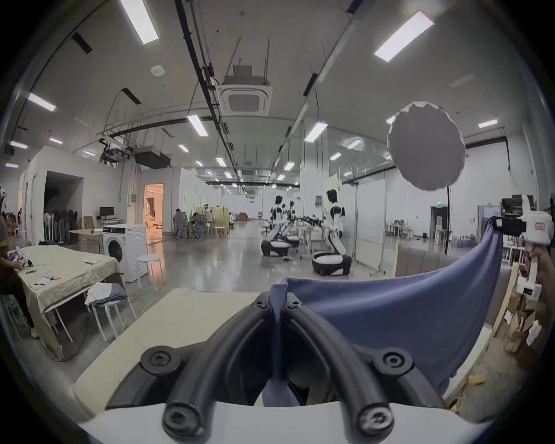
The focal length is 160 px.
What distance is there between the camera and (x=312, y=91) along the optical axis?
3.350 metres

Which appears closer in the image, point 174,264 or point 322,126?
point 174,264

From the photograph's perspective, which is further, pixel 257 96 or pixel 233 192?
pixel 233 192

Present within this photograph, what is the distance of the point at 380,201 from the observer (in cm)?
279.0

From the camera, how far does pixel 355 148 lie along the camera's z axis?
764.0 cm

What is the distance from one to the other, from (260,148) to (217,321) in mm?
9293

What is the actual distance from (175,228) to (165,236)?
97.0 centimetres

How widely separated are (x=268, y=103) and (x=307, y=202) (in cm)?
437.1

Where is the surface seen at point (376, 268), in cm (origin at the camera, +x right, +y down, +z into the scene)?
(199.4, 91.9, 285.6)

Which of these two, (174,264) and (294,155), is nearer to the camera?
(174,264)

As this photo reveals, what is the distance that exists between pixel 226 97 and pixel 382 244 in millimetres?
4143

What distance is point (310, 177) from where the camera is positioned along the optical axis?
6.602 m

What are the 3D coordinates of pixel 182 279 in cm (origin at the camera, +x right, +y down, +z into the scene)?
(-160.9, 96.6, 236.0)

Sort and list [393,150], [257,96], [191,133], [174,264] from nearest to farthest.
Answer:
[393,150], [257,96], [174,264], [191,133]

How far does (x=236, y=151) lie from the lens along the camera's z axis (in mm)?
8774

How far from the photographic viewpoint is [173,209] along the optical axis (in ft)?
20.864

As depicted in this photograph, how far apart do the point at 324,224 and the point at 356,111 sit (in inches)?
219.29

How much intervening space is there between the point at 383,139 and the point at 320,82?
6.145m

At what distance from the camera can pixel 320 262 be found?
111.52 inches

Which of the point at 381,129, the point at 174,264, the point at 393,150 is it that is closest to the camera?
the point at 393,150

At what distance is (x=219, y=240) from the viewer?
6371 mm

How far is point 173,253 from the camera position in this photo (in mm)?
3954

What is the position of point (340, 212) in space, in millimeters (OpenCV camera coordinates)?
(1107, -173, 2757)
